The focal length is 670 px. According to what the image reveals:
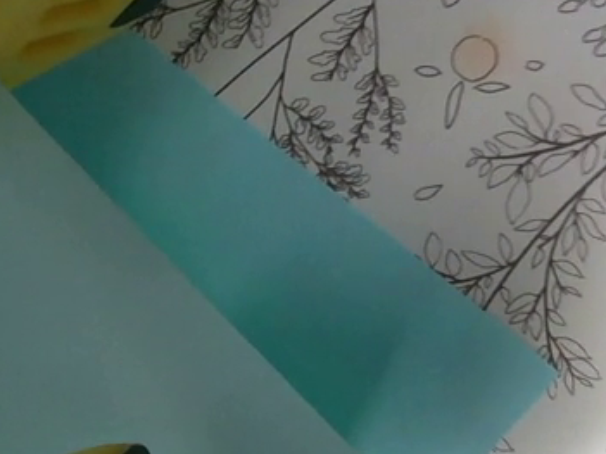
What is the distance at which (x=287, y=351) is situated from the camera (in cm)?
14.1

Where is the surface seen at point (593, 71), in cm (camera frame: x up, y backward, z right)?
(3.0, -12.6, 5.7)

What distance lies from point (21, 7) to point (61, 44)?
23mm

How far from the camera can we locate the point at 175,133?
143mm

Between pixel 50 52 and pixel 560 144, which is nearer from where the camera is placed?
pixel 50 52

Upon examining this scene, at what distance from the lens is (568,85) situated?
0.416 feet

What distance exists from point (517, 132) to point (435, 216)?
2.3 centimetres

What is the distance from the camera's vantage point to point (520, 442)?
0.133 m

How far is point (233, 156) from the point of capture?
14.1cm

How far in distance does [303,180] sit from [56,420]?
68 millimetres

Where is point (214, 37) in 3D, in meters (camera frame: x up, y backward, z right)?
(0.039, -0.141, -0.018)

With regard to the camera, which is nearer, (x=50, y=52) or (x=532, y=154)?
(x=50, y=52)

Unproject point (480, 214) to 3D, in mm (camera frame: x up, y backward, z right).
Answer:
(2, -132, 36)

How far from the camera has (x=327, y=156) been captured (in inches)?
5.41

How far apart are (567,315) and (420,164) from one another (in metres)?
0.042

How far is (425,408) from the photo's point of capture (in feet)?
0.446

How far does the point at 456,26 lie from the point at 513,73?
1.5cm

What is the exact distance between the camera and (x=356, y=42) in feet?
0.442

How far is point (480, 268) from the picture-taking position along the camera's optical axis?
132mm

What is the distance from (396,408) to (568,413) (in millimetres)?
35
